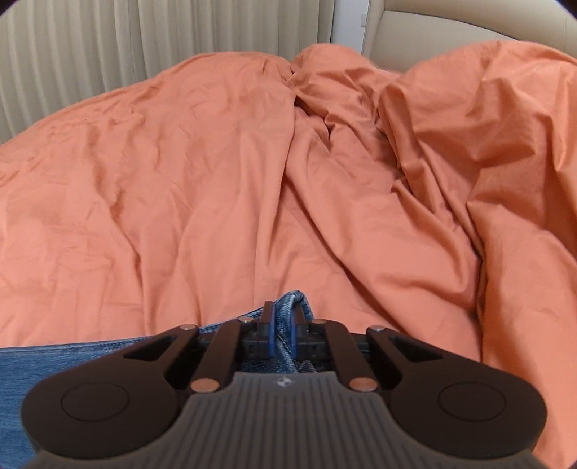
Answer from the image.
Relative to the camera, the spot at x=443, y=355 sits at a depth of 6.2 cm.
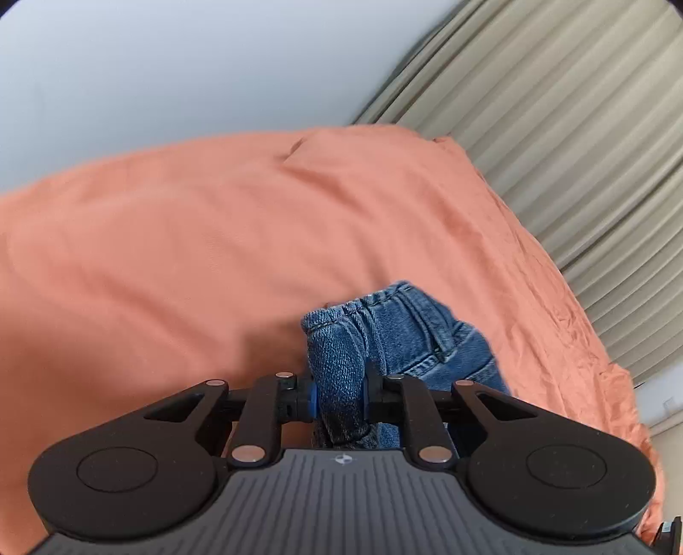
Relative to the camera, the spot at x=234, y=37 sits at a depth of 54.5 cm.
